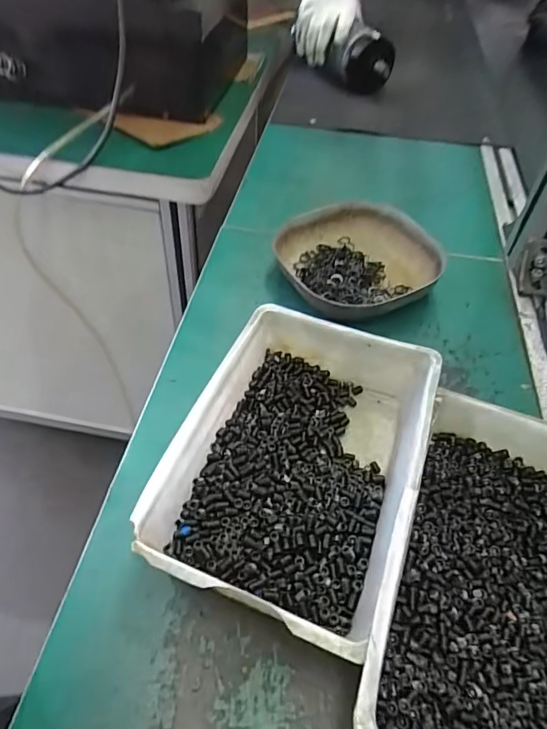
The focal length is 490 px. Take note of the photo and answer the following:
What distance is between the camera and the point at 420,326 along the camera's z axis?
0.431 m

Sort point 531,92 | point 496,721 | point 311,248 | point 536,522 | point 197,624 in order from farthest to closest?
1. point 531,92
2. point 311,248
3. point 536,522
4. point 197,624
5. point 496,721

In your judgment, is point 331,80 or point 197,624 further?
point 331,80

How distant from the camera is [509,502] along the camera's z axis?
31.0 centimetres

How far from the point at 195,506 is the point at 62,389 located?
77.6cm

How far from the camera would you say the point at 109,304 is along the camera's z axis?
74.2 cm

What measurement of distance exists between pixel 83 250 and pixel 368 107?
1.659ft

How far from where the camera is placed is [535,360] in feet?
1.351

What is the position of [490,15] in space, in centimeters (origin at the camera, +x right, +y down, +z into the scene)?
(44.7, -72.0, 100.8)

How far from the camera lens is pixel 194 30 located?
585mm

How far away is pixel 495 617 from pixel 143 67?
0.864 meters

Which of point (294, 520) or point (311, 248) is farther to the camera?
point (311, 248)

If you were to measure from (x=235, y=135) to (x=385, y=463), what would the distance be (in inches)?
18.34

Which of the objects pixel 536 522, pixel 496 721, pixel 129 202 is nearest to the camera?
pixel 496 721

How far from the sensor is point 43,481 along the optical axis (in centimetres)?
110.6

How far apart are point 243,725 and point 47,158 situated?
58.6 centimetres

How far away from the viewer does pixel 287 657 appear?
0.267m

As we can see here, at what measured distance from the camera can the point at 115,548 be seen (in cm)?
30.0

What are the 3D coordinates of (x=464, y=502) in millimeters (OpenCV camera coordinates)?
(119, 86, 303)

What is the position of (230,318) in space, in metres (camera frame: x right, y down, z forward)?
(-0.038, -0.040, 0.432)

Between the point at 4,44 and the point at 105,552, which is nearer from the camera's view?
the point at 105,552

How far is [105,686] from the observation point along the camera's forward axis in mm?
255

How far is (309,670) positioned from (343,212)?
15.92 inches
